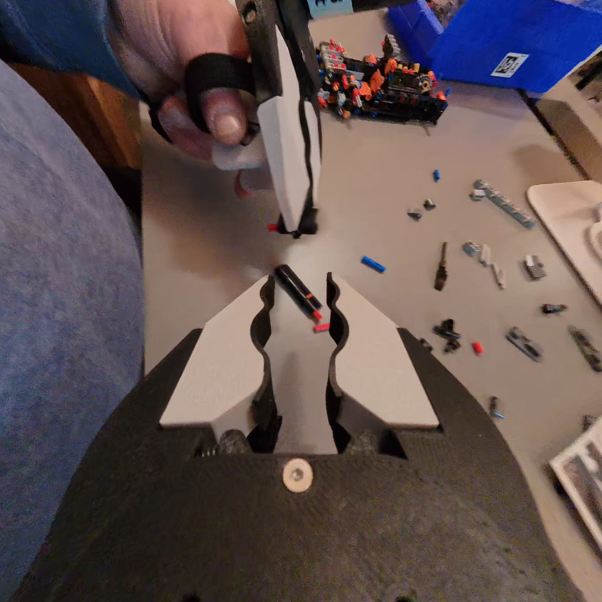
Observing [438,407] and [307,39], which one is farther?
[307,39]

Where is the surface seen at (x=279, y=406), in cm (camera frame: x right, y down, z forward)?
(-1.5, 7.4, 17.8)

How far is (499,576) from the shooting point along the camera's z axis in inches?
1.51

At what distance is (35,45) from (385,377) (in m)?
0.29

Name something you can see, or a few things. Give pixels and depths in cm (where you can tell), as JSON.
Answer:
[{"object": "booklet", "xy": [583, 472], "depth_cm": 19.6}, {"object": "white tray", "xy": [570, 221], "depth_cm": 32.2}, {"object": "blue bin", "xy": [514, 42], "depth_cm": 36.0}, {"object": "orange band", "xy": [309, 296]}, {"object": "blue pin", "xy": [372, 264], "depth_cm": 23.4}, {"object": "red pin", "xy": [320, 327], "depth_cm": 20.1}]

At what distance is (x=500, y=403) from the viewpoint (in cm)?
20.4

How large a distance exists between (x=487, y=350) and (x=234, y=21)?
30.4 centimetres

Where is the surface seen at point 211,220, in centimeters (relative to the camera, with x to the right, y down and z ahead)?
(-7.9, -7.1, 22.1)

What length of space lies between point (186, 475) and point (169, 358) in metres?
0.04

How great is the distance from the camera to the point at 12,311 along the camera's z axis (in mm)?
90

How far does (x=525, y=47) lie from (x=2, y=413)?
2.157 feet

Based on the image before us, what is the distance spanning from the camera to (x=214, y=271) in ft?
0.67

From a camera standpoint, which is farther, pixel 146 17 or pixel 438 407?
pixel 146 17

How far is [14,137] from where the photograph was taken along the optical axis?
0.11 metres

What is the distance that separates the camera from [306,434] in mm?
174

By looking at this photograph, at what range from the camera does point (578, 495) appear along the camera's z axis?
0.19 metres

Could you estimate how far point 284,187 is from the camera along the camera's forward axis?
0.449 feet

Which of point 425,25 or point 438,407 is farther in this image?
point 425,25
